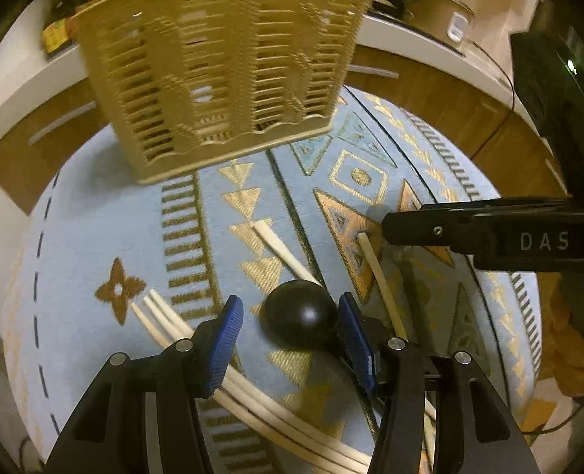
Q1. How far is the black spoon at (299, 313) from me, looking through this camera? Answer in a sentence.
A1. The distance between the lens and the black spoon at (299, 313) is 10.8 cm.

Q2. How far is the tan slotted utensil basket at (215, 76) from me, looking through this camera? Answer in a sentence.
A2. The distance between the lens and the tan slotted utensil basket at (215, 76) is 11.0 cm.

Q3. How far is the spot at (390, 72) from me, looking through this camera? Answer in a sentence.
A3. The distance between the lens and the spot at (390, 72) is 30.7 cm.

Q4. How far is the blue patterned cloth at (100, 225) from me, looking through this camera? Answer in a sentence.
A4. The distance between the lens and the blue patterned cloth at (100, 225) is 13.7 cm.

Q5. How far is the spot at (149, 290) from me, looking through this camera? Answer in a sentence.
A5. The distance between the lens and the spot at (149, 290) is 12.2 cm.

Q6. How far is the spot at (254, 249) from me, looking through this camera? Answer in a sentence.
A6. The distance between the lens and the spot at (254, 249) is 14.3 cm.

